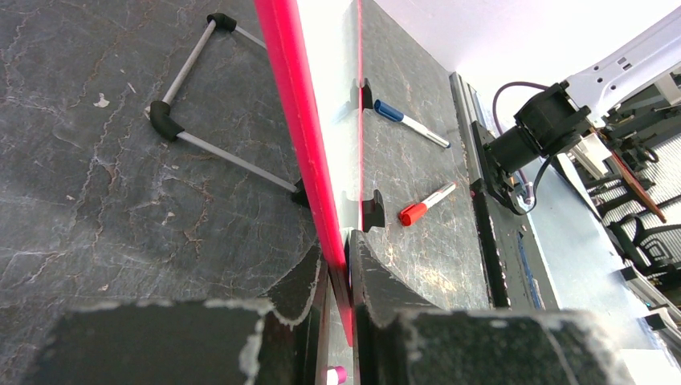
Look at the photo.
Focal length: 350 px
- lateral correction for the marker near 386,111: right: 0.051 m
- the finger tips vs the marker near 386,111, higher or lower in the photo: lower
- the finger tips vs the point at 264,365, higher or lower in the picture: higher
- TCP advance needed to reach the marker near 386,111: 0.255 m
